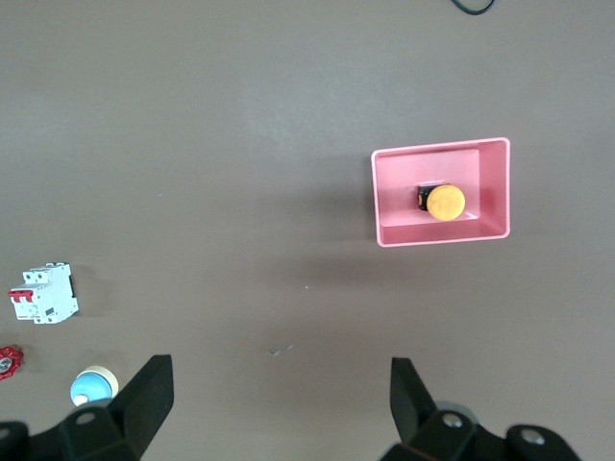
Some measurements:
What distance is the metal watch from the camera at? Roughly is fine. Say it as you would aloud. Metal watch not visible.
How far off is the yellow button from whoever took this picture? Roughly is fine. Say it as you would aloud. Thirty-nine centimetres.
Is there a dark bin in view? Nope.
